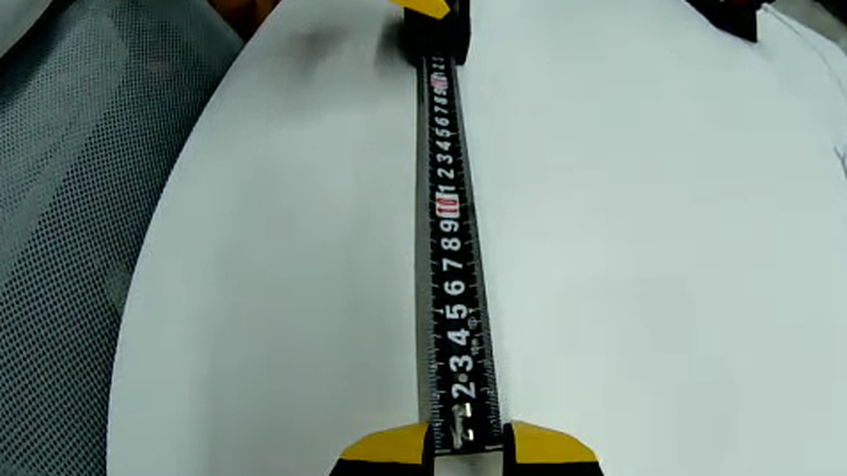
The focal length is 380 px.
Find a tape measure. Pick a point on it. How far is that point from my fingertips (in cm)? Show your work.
Where the fingertips would meet: pixel (480, 411), depth ≈ 12.5 cm
Tape measure: pixel (466, 423), depth ≈ 11.1 cm
Forward = object depth - fingertip depth = 11.1 - 12.5 = -1.4 cm
Right of the fingertips ≈ -0.5 cm
Down from the fingertips ≈ -0.3 cm
Distance = √(forward² + right² + down²) = √((-1.4)² + (-0.5)² + (-0.3)²) = 1.5 cm
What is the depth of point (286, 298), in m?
0.155
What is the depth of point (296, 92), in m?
0.234
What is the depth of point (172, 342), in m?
0.139
